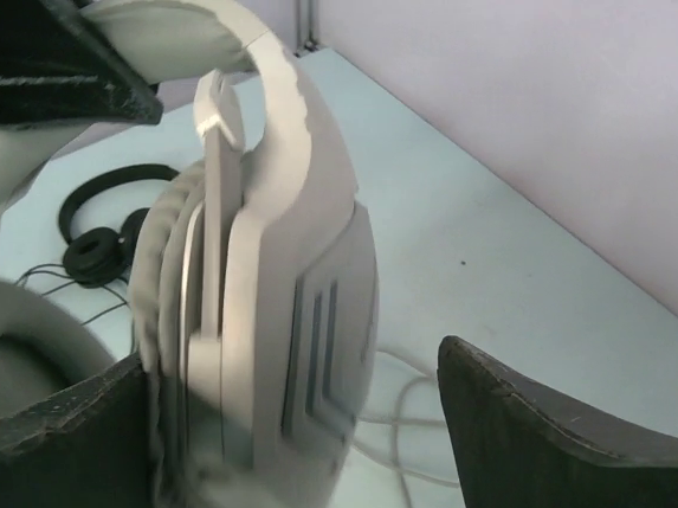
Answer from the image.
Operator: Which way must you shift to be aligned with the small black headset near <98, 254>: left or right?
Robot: The answer is left.
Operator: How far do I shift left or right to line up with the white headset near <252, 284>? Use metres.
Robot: Close to 0.012 metres to the left.
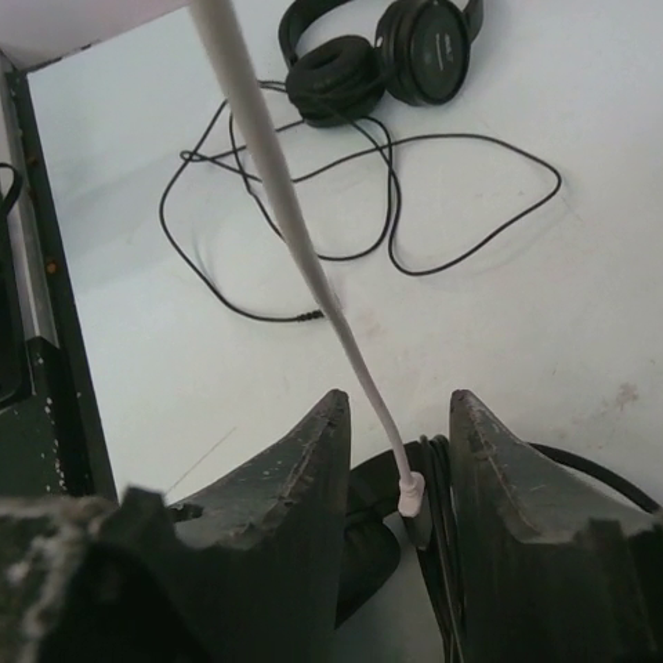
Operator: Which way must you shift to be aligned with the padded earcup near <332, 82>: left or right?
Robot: The answer is left.
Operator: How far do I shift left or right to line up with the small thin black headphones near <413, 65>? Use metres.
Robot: Close to 0.010 metres to the right.
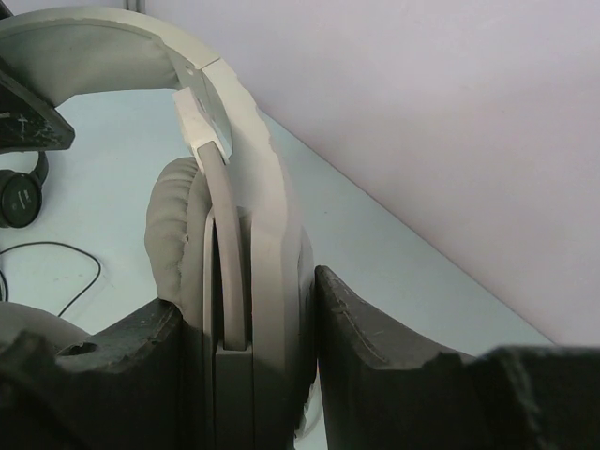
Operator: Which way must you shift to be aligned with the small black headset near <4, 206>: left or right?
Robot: The answer is left.
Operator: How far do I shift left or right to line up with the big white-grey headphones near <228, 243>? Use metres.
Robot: Close to 0.007 metres to the left.
